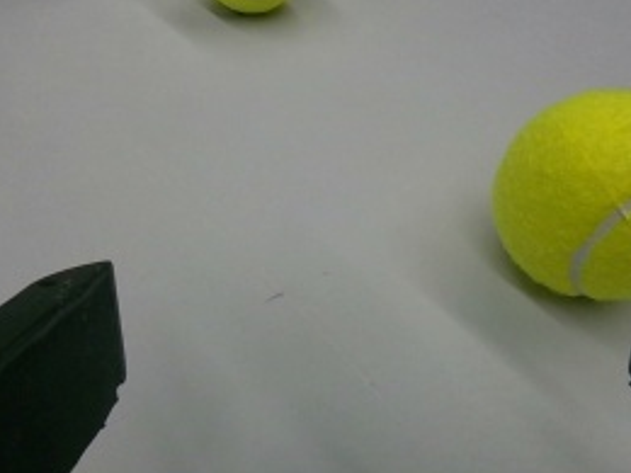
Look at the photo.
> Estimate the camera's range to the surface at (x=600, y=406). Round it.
15 centimeters
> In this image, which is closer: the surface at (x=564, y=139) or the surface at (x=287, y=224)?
The surface at (x=564, y=139)
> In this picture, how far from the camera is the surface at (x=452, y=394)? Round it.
15 centimeters
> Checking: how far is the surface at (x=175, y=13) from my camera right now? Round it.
30 centimeters
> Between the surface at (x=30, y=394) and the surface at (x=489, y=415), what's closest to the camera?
The surface at (x=30, y=394)
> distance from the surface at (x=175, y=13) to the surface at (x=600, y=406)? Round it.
28 centimeters
